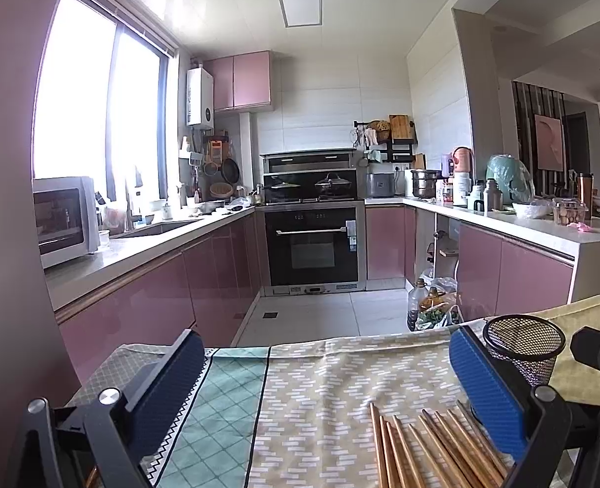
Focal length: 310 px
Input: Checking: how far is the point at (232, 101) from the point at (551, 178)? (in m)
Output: The real-world distance between the point at (232, 101) and the point at (551, 178) is approximately 3.75 meters.
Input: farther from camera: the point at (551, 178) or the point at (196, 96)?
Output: Of the two, the point at (551, 178) and the point at (196, 96), the farther is the point at (551, 178).
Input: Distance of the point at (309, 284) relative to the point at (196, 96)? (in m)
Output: The segment joining the point at (196, 96) and the point at (309, 284) has a length of 1.92 meters.
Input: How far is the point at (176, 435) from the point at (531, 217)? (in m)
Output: The vector from the point at (176, 435) to the point at (531, 217) has a length of 1.29 meters.
